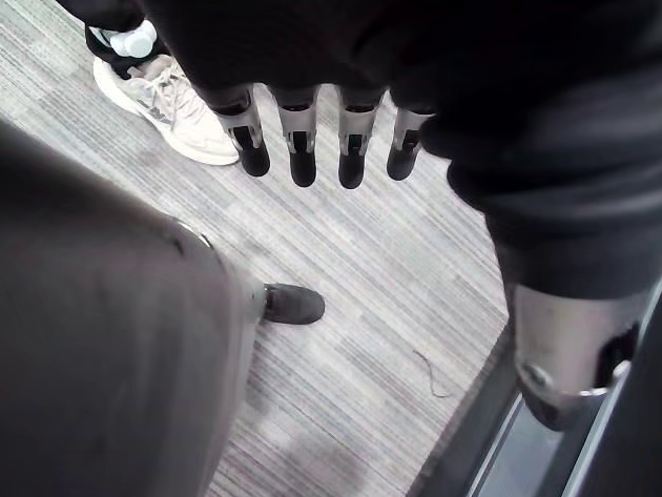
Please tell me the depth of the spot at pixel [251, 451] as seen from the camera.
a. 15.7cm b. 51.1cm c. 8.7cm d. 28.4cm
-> b.
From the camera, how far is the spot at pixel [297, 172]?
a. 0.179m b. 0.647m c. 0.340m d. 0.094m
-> a.
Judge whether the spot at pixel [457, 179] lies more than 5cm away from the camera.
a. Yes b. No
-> a.
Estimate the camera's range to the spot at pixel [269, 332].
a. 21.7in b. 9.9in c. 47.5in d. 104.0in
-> a.
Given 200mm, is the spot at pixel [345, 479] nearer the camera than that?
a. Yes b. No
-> b.
